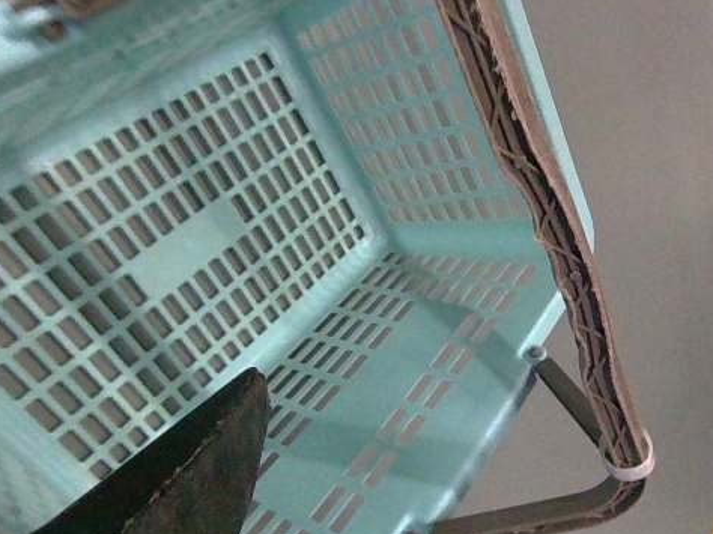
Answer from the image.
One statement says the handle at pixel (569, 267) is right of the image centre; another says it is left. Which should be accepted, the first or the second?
the first
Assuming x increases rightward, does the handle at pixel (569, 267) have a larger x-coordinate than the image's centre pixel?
yes
